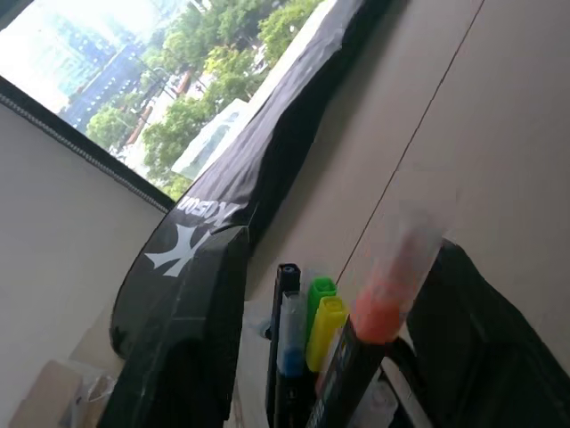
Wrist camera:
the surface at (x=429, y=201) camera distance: 0.257 m
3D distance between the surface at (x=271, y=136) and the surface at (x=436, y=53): 0.194 m
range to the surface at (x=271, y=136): 0.394 m
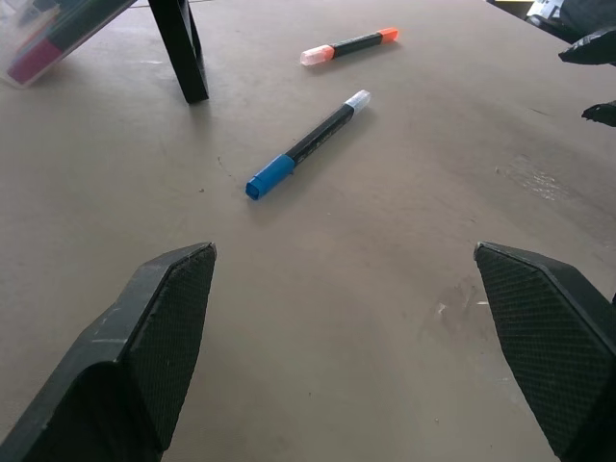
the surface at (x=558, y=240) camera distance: 0.225 m
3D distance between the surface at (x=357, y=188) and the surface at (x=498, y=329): 0.128 m
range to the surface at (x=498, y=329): 0.091 m
